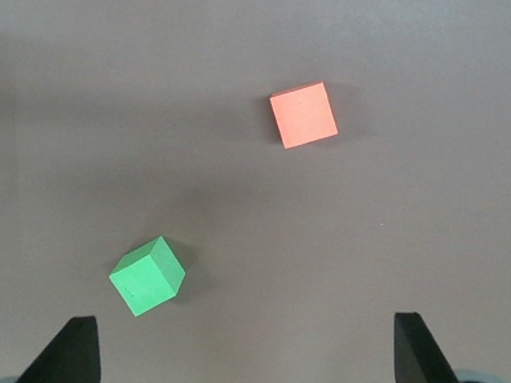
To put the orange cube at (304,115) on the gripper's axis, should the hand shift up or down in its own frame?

up

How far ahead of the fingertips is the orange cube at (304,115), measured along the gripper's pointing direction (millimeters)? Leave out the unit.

401

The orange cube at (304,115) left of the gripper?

no

